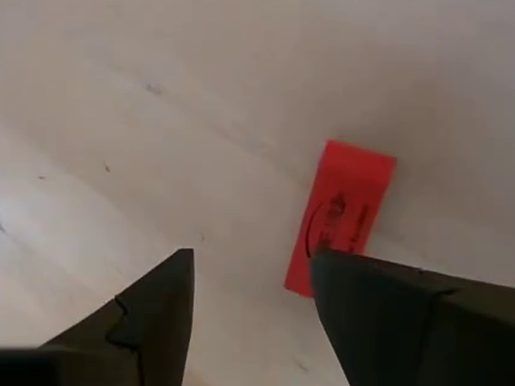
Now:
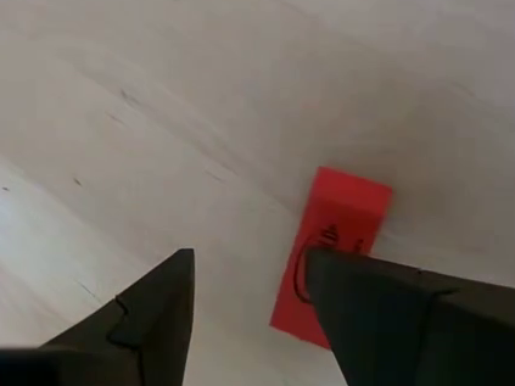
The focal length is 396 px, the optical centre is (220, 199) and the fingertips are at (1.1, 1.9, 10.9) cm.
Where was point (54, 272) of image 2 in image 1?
[85, 253]
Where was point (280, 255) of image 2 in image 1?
[290, 224]
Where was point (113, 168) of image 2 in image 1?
[141, 156]
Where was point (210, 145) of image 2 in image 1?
[227, 128]
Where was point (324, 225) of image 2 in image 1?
[332, 194]
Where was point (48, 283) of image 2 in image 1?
[79, 264]
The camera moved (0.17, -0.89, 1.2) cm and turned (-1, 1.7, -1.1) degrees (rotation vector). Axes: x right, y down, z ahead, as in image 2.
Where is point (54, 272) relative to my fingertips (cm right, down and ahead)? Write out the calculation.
Match in image 1: (85, 253)
Lens distortion: small
With the camera's turn undone = (85, 253) rotated by (1, -1.7, 1.1) degrees = (71, 244)
Parallax in y = 244 - 272 = -28 px
Pixels from centre = 244 - 199 = 45 px
Depth = (focal length * move down - pixels from centre * move ahead) / parallax = (396 * (-0.89) - 45 * 1.2) / (-28) = (-352.44 - 54) / (-28) = -406.44 / (-28) = 14.5 cm
Right of the camera = (x - centre x) * depth / focal length = (54 - 220) * 14.5 / 396 = -6.1 cm
Down from the camera = (y - centre y) * depth / focal length = (272 - 199) * 14.5 / 396 = 2.7 cm
From the fingertips = (right, down, depth) - fingertips = (-6.1, 2.7, 14.5) - (1.1, 1.9, 10.9) = (-7.2, 0.8, 3.6) cm
Between the fingers? no
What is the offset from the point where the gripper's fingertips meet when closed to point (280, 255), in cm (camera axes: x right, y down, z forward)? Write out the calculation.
Match in image 1: (290, 224)
Lens distortion: small
With the camera's turn undone = (290, 224) rotated by (1, -1.7, 1.1) degrees = (277, 218)
Parallax in y = 218 - 255 = -37 px
Pixels from centre = 218 - 199 = 19 px
Depth = (focal length * move down - pixels from centre * move ahead) / parallax = (396 * (-0.89) - 19 * 1.2) / (-37) = (-352.44 - 22.8) / (-37) = -375.24 / (-37) = 10.1 cm
Right of the camera = (x - centre x) * depth / focal length = (280 - 220) * 10.1 / 396 = 1.5 cm
Down from the camera = (y - centre y) * depth / focal length = (255 - 199) * 10.1 / 396 = 1.4 cm
From the fingertips = (right, down, depth) - fingertips = (1.5, 1.4, 10.1) - (1.1, 1.9, 10.9) = (0.4, -0.5, -0.8) cm
Between the fingers? yes
